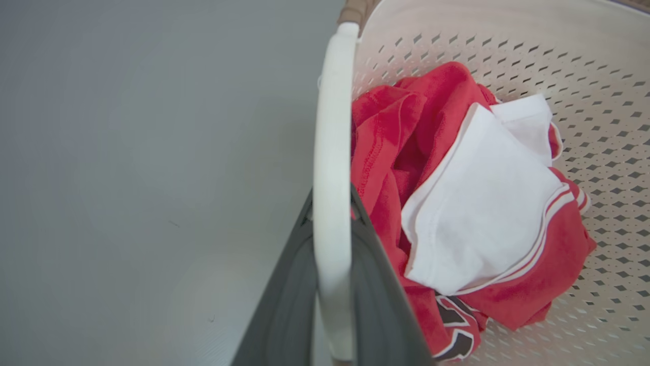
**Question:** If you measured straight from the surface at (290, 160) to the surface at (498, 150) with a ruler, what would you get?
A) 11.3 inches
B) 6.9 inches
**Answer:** B

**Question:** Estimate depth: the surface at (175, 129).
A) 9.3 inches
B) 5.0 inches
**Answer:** A

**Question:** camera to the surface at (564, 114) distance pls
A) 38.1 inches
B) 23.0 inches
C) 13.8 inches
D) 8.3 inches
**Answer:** D

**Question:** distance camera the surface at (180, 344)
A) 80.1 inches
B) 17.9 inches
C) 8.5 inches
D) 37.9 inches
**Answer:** C

